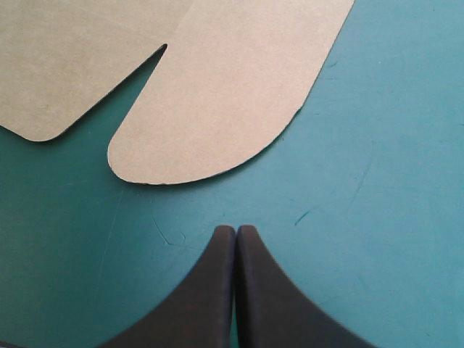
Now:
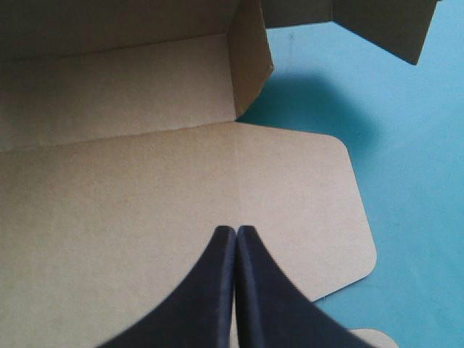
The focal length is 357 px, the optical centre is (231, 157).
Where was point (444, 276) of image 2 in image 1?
out of view
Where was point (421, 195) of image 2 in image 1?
out of view
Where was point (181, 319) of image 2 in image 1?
on the gripper
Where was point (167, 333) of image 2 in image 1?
on the gripper
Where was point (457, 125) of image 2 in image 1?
out of view
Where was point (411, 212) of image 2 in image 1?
out of view
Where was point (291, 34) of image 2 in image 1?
out of view
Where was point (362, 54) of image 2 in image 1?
out of view
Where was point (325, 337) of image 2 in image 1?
on the gripper
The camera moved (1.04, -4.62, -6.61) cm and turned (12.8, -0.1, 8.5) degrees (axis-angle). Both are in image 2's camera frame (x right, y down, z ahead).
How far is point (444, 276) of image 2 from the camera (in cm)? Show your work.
Match in image 1: out of view, so can't triangulate
Depth ≈ 27.0 cm
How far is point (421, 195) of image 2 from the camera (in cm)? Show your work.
Match in image 1: out of view, so can't triangulate
Depth ≈ 30.2 cm
